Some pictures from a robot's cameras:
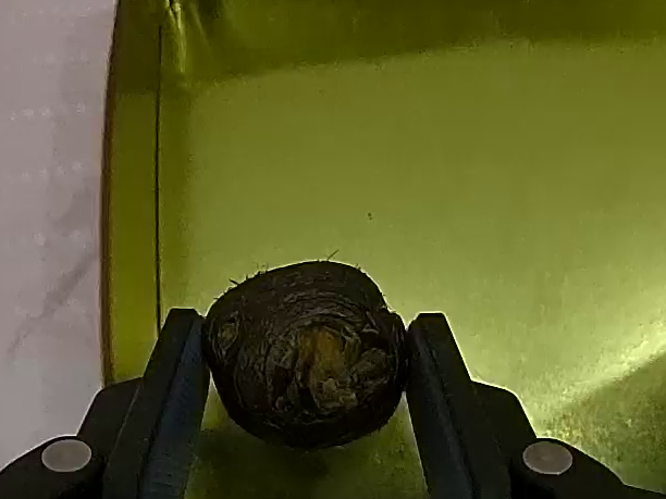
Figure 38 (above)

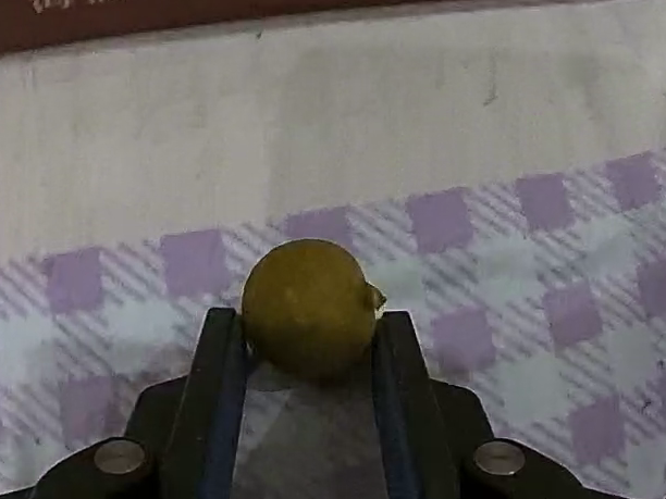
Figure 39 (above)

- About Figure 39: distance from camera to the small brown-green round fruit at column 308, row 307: 11.1 centimetres.
